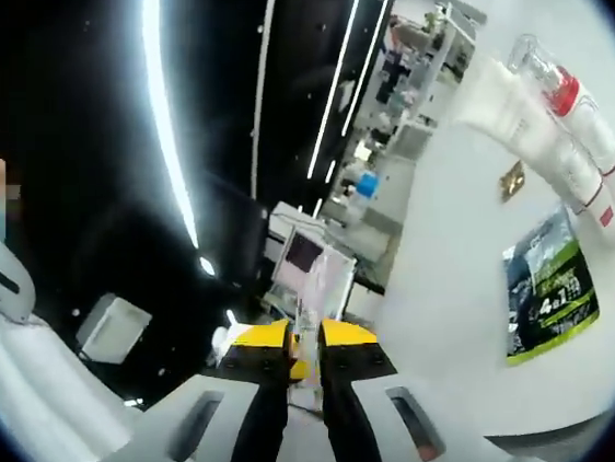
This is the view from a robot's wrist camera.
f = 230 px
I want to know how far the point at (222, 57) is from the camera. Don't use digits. One hundred ninety centimetres
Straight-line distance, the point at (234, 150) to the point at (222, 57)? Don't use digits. One hundred forty-two centimetres
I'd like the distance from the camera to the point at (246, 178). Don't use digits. Three hundred seventy-eight centimetres
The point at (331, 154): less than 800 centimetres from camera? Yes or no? Yes
